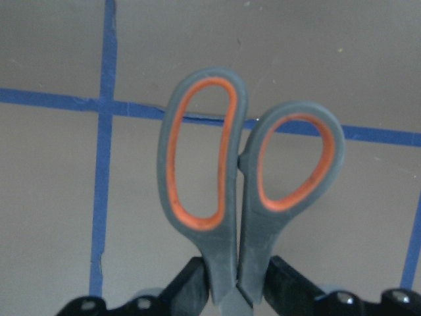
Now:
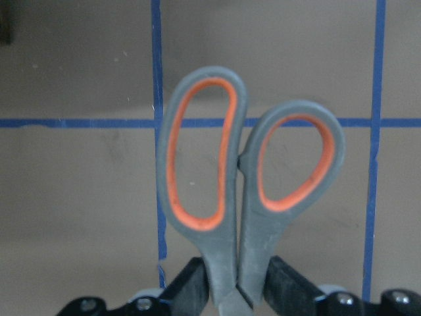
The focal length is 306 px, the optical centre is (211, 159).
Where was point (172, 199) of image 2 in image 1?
moved
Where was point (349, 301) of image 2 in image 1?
on the gripper
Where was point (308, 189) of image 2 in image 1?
moved
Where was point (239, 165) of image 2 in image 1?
moved
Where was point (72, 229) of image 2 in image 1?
out of view
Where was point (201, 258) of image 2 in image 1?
on the gripper
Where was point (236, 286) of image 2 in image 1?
moved
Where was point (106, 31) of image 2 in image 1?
out of view
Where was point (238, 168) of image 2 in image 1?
moved
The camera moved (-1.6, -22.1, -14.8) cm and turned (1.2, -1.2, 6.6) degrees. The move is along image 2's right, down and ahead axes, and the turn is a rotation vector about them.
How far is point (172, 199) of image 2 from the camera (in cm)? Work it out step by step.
In image 1: it moved, so can't triangulate
Depth ≈ 14.9 cm
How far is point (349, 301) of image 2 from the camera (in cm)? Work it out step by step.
In image 1: it moves with the camera, so can't triangulate
Depth ≈ 10.1 cm
